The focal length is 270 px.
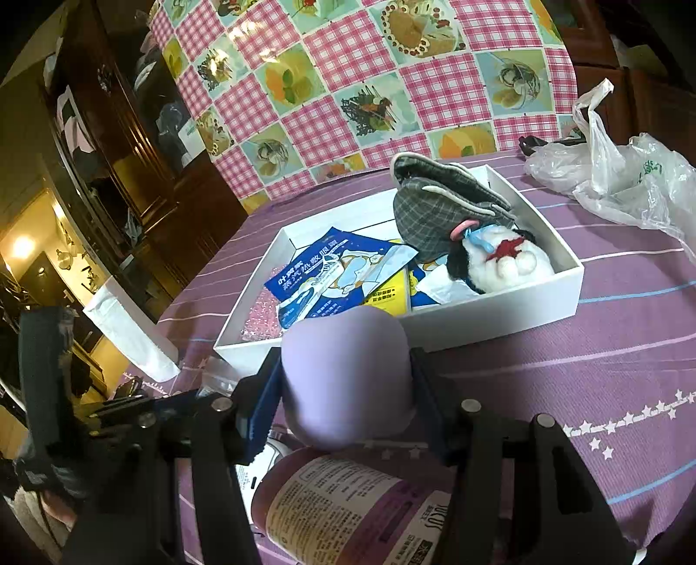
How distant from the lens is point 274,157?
51.6 cm

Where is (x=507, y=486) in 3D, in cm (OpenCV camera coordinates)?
(8.0, 9.9, 8.5)

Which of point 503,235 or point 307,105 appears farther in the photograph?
point 307,105

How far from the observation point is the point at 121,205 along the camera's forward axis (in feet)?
3.257

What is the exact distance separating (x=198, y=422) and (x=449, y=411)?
3.07 inches

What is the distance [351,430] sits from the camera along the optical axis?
9.7 centimetres

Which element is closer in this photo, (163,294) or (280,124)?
(280,124)

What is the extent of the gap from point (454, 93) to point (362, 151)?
8.16 inches

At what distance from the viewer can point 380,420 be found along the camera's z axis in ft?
0.323

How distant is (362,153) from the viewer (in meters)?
0.461

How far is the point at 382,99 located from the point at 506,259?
15.02 inches

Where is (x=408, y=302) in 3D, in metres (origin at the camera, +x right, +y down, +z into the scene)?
(0.042, 0.010, 0.174)

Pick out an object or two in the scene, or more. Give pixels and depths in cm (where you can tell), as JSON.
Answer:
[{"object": "crumpled plastic bag", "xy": [630, 183]}, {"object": "labelled jar", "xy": [348, 509], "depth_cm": 6.7}, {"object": "white plush toy", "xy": [508, 265], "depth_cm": 12.8}, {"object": "grey checked pouch", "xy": [439, 209], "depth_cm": 15.0}]

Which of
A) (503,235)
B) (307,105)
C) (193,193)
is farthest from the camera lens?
(193,193)

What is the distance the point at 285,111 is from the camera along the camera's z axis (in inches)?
16.93

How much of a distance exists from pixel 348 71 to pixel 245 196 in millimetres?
398

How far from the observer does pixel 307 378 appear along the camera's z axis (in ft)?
0.338

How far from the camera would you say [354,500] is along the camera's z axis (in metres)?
0.071
